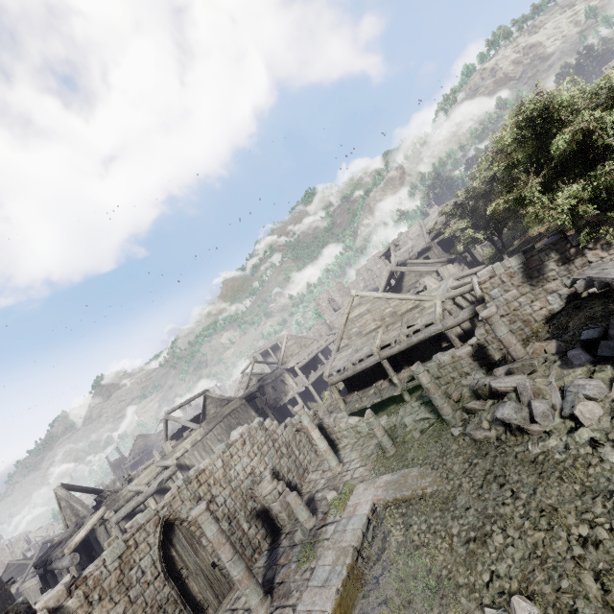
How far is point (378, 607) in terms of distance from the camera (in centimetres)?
832

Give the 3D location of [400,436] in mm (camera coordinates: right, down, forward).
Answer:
(4527, 6292, 14859)

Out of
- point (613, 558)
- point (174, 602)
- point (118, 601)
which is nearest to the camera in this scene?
point (613, 558)

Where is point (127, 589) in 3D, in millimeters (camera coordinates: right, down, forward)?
(-5946, 9340, 10148)

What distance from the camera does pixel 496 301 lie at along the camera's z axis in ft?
43.7

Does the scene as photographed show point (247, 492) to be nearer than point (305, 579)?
No

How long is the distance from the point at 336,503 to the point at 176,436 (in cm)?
2576

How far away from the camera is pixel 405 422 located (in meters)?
15.1

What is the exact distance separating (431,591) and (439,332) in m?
11.5

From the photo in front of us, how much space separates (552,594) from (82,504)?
26.3 metres

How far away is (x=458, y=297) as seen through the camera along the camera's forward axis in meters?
20.0

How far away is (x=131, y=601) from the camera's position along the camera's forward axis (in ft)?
33.1

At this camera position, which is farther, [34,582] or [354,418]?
[34,582]

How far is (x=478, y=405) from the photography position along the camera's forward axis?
1171 centimetres

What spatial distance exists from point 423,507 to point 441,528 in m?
0.95

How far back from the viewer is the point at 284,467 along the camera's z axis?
16.9 meters

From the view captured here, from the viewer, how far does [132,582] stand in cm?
1033

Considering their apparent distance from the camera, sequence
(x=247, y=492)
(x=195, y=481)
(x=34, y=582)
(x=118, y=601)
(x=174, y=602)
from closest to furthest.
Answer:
1. (x=118, y=601)
2. (x=174, y=602)
3. (x=195, y=481)
4. (x=247, y=492)
5. (x=34, y=582)

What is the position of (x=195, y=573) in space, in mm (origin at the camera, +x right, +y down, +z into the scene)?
(-4326, 10305, 11883)

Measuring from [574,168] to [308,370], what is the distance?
106ft

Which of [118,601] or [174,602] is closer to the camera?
[118,601]

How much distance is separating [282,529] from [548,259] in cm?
1658

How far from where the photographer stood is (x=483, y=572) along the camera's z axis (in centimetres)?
726
